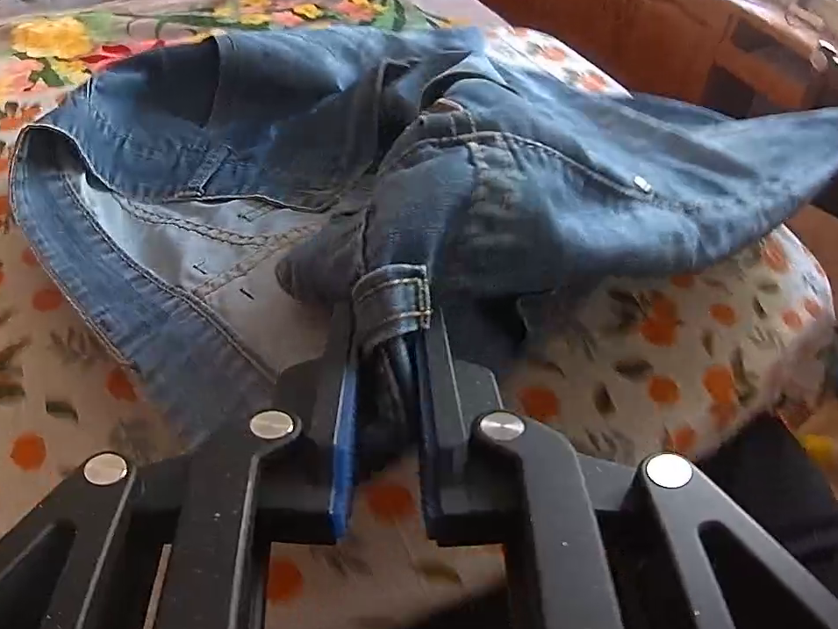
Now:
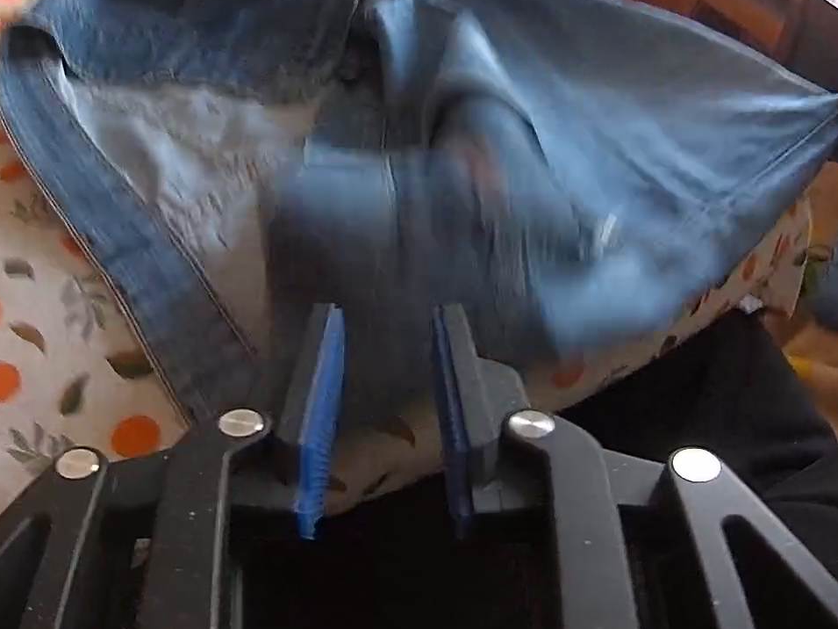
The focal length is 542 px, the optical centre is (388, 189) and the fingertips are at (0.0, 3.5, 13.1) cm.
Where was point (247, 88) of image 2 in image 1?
[279, 198]
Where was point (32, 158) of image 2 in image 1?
[53, 260]
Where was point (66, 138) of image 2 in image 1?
[87, 242]
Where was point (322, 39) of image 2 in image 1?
[353, 148]
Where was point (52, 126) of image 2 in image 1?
[73, 231]
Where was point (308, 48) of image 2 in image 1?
[339, 159]
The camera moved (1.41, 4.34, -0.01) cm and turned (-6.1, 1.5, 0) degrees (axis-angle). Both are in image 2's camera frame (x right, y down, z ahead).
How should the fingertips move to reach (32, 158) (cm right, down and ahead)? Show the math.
Match in image 1: (53, 260)
Lens distortion: too large to triangulate
Depth ≈ 25.4 cm
Right of the camera ≈ -19.8 cm
Down from the camera ≈ -1.7 cm
Offset = (right, down, depth) - fingertips = (-19.8, -1.7, 25.4) - (0.0, 3.5, 13.1) = (-19.8, -5.2, 12.3) cm
Would closing now pinch that exact spot? no
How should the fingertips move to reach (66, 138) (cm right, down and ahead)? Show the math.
Match in image 1: (87, 242)
Lens distortion: too large to triangulate
Depth ≈ 27.1 cm
Right of the camera ≈ -18.5 cm
Down from the camera ≈ -2.9 cm
Offset = (right, down, depth) - fingertips = (-18.5, -2.9, 27.1) - (0.0, 3.5, 13.1) = (-18.5, -6.4, 14.0) cm
Would closing now pinch that exact spot? no
